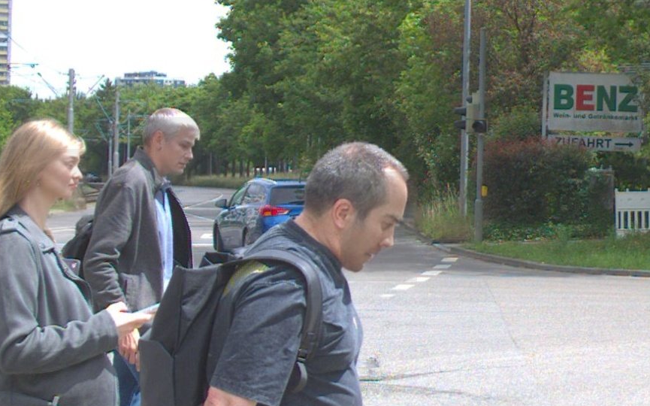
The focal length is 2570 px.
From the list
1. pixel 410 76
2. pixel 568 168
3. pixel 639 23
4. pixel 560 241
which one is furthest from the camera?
pixel 410 76

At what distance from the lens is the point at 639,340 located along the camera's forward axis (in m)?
23.6

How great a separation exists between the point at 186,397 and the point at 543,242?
43.3 metres

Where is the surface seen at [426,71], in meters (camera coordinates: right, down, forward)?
(2.39, -3.07, 60.62)

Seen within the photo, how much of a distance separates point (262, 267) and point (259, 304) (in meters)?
0.10

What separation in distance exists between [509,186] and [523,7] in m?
9.17

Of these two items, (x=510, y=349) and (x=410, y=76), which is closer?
(x=510, y=349)

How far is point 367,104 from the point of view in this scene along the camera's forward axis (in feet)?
248

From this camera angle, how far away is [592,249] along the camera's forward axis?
44952 millimetres

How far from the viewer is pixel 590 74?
181 feet

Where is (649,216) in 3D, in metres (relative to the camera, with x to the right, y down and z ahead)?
(6.22, 0.26, 49.19)

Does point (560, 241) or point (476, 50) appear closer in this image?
point (560, 241)

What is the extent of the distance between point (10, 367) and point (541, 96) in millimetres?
53522

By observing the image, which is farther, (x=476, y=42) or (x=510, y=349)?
(x=476, y=42)

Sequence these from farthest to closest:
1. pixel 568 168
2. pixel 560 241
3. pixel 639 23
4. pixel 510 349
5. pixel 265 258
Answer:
1. pixel 568 168
2. pixel 639 23
3. pixel 560 241
4. pixel 510 349
5. pixel 265 258

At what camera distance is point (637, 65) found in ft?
180

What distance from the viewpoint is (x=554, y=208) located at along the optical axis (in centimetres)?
5562

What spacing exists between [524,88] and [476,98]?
1390 millimetres

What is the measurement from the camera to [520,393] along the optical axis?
17801 millimetres

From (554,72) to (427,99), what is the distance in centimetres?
502

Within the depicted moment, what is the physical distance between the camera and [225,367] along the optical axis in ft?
17.3

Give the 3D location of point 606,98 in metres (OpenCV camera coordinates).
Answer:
(6.01, -2.24, 55.01)

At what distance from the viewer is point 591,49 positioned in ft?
172
